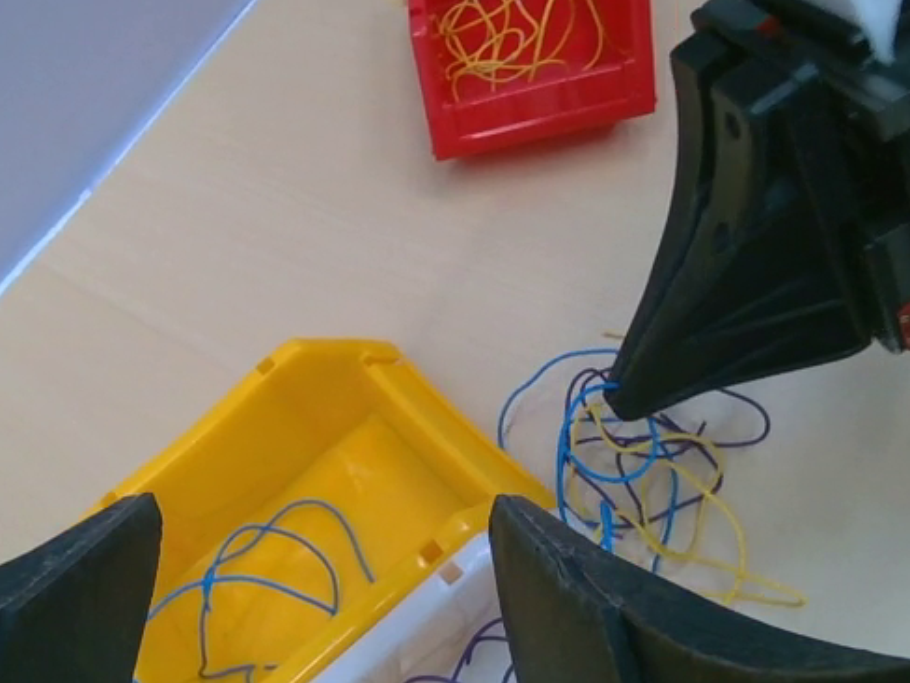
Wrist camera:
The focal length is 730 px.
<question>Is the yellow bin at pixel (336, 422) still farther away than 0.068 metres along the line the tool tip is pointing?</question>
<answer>yes</answer>
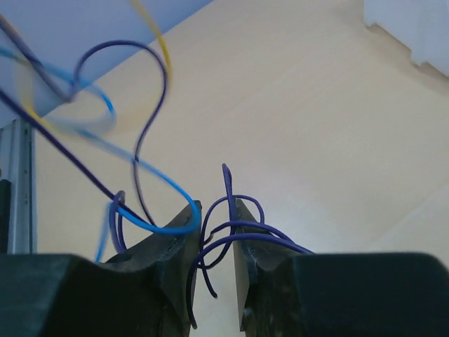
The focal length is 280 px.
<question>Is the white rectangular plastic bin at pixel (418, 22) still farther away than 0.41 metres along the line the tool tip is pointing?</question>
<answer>no</answer>
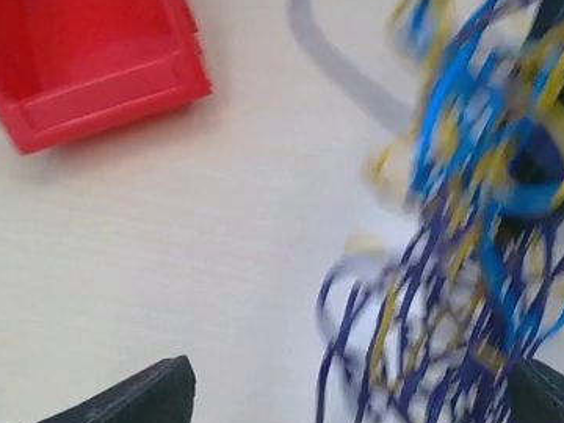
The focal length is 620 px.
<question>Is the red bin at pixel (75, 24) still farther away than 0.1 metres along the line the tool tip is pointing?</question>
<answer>yes</answer>
